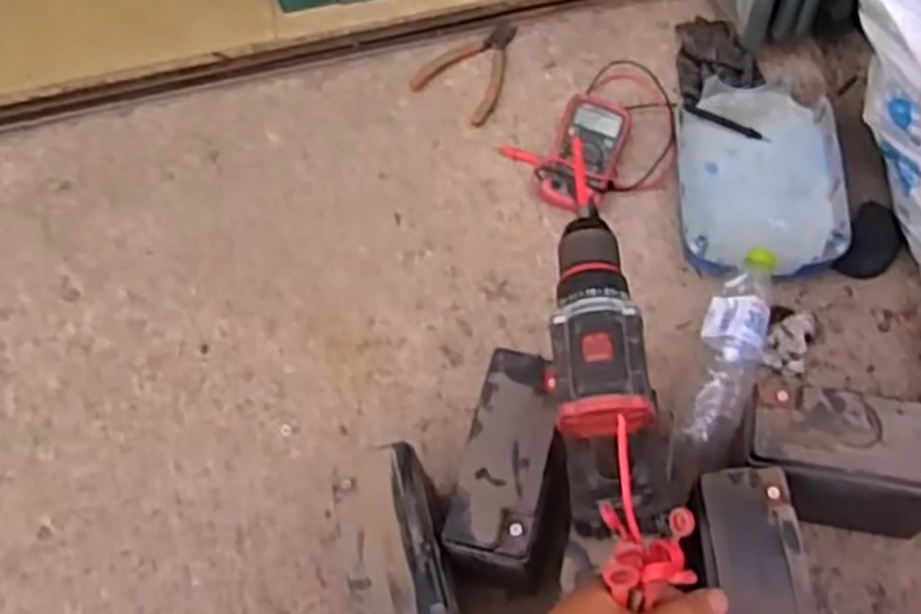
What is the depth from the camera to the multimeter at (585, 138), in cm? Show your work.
Edge pixels: (612, 99), (559, 208)
True size across the view ≈ 14.0 cm
Apparent size = √((612 - 559)² + (208 - 99)²) = 121 px
Focal length ≈ 880 px
Depth = focal length × true size / apparent size = 880 × 14.0 / 121 = 101.8 cm
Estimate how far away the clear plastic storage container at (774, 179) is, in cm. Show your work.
Edge pixels: (773, 85), (774, 276)
True size across the view ≈ 22.0 cm
Apparent size = √((774 - 773)² + (276 - 85)²) = 191 px
Depth = focal length × true size / apparent size = 880 × 22.0 / 191 = 101.4 cm
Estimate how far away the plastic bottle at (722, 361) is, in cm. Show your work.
Edge pixels: (747, 254), (684, 501)
True size across the view ≈ 26.3 cm
Apparent size = √((747 - 684)² + (501 - 254)²) = 255 px
Depth = focal length × true size / apparent size = 880 × 26.3 / 255 = 90.8 cm
